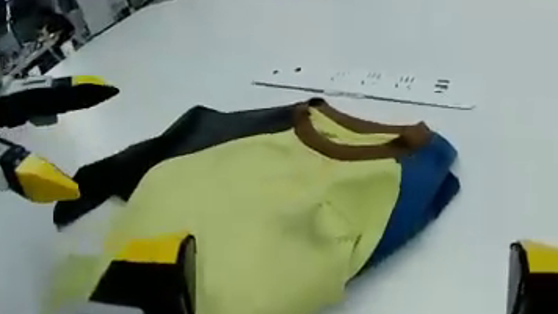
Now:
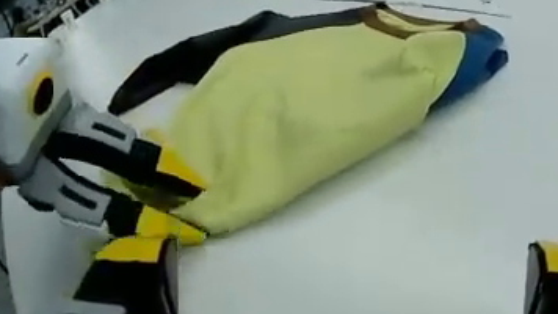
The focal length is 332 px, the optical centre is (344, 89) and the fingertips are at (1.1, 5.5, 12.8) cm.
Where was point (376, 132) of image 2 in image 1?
out of view
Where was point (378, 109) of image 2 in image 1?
[289, 286]
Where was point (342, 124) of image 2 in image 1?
[252, 303]
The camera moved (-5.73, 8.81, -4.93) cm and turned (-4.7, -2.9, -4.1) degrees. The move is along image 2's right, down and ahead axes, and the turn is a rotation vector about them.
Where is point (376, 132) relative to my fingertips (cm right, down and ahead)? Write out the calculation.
In image 1: out of view, so can't triangulate
Estimated depth ≈ 21.9 cm
Right of the camera = (x − centre x) × depth / focal length = (376 − 344) × 21.9 / 332 = 2.1 cm
Down from the camera = (y − centre y) × depth / focal length = (132 − 89) × 21.9 / 332 = 2.8 cm
From the fingertips = (right, down, depth) − fingertips = (2.1, 2.8, 21.9) − (1.1, 5.5, 12.8) = (1.0, -2.7, 9.1) cm
Between the fingers? no
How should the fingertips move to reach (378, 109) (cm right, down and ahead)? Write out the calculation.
In image 1: (289, 286)
Lens distortion: too large to triangulate
Estimated depth ≈ 23.2 cm
Right of the camera = (x − centre x) × depth / focal length = (378 − 344) × 23.2 / 332 = 2.4 cm
Down from the camera = (y − centre y) × depth / focal length = (109 − 89) × 23.2 / 332 = 1.4 cm
From the fingertips = (right, down, depth) − fingertips = (2.4, 1.4, 23.2) − (1.1, 5.5, 12.8) = (1.3, -4.1, 10.4) cm
Between the fingers? no
